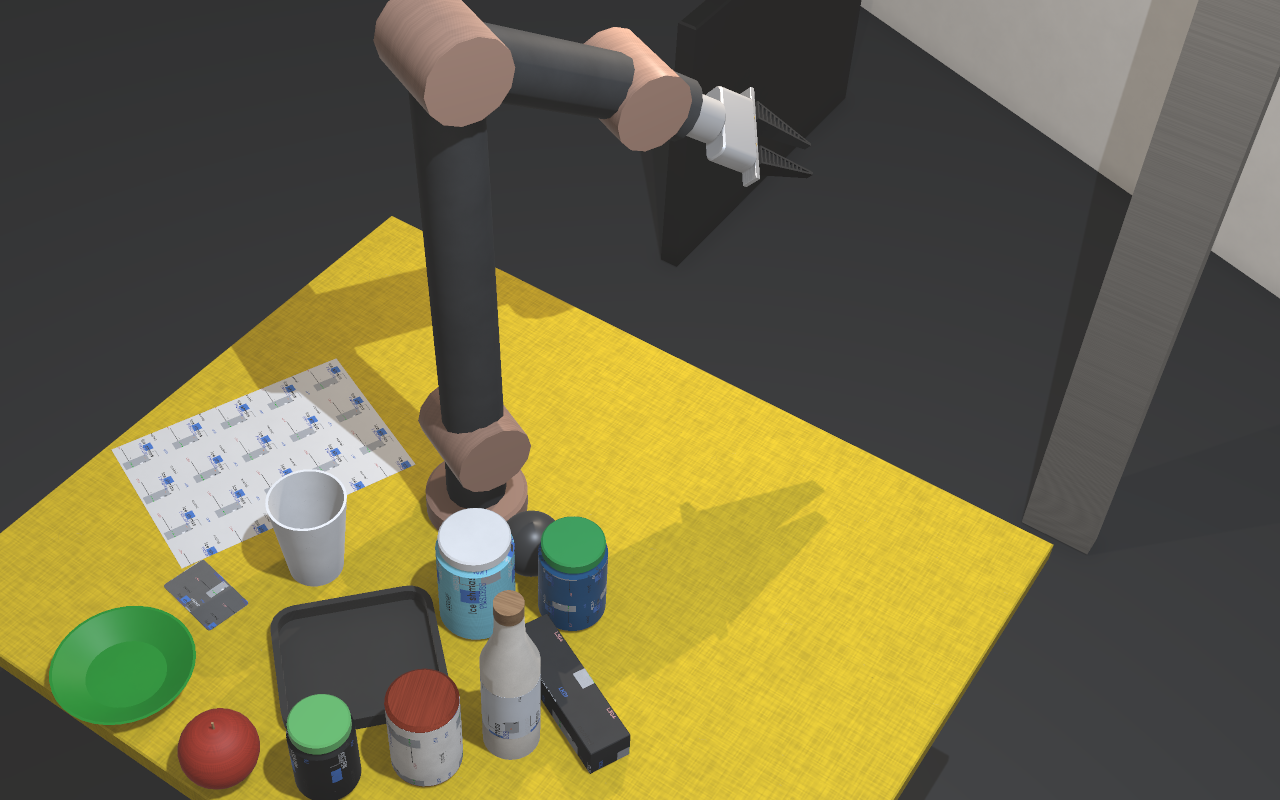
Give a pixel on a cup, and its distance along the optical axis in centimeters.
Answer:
[306, 510], 183.1 centimeters

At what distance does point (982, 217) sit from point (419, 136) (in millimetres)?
2451

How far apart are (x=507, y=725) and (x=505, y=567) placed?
0.169 meters

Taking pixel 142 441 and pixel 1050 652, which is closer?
pixel 142 441

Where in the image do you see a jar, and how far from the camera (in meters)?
[323, 747], 1.572 meters

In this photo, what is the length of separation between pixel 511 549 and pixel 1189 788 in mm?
1532

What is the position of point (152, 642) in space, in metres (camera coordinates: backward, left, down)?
(-1.762, 0.526, 0.262)

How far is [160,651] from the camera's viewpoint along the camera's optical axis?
1.756 m

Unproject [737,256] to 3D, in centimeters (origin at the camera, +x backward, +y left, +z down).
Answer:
(-359.8, -21.5, -31.6)

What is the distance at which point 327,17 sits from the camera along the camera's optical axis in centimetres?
415.9

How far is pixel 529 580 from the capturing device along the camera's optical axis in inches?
72.80

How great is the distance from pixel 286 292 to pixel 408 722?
6.602ft

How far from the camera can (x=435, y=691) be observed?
1.613m

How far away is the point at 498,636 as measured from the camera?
1.562 metres

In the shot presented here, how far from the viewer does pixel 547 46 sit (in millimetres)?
1530

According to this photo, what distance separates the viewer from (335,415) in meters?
2.009

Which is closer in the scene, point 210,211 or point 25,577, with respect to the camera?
point 25,577

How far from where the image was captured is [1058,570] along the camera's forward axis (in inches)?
119.42

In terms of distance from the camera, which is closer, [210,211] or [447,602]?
[447,602]
